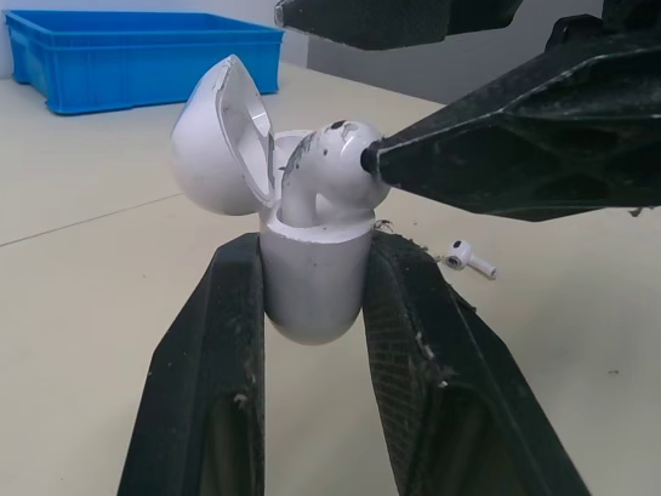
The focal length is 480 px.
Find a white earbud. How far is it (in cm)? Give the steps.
Position in the image: (460, 257)
Edge pixels: (449, 251), (495, 266)
Apparent size = √((495 − 449)² + (266 − 251)²) = 48 px
Actual size ≈ 2.7 cm
Distance from the camera = focal length × actual size / apparent size = 480 × 2.7 / 48 = 27.0 cm
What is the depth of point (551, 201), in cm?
7.5
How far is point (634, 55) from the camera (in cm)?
6.3
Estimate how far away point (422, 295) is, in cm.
6.8
